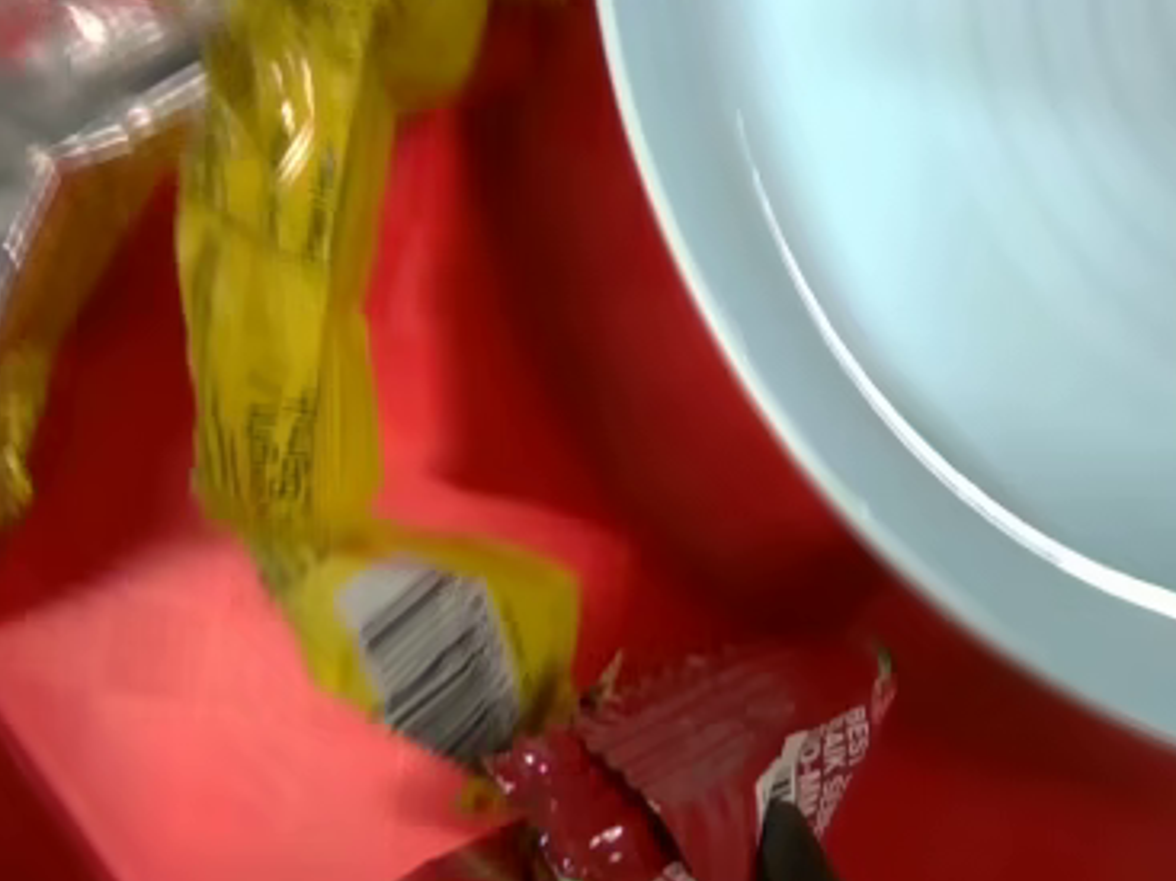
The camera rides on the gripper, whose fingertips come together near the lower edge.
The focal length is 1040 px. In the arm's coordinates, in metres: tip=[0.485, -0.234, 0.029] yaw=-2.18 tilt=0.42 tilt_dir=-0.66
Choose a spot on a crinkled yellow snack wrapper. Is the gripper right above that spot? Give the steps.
Crinkled yellow snack wrapper: pixel (434, 619)
Going straight down, the gripper lands at: (732, 746)
Error right in the image ≈ -0.025 m
Error up in the image ≈ 0.022 m
Image right, in the arm's axes = (cos(yaw), sin(yaw)) = (cos(-2.18), sin(-2.18)) = (-0.572, -0.820)
Image up, in the arm's axes = (-sin(yaw), cos(yaw)) = (0.820, -0.572)
Move = error right × image right + error up × image up = -0.025 × (-0.572, -0.820) + 0.022 × (0.820, -0.572) = (0.032, 0.008) m
New position = tip + move = (0.485, -0.234) + (0.032, 0.008) = (0.517, -0.226) m
Distance to move = √(0.032² + 0.008²) = 0.033 m
Lined up (within 0.02 m)? 0.033 ≥ 0.02, so no
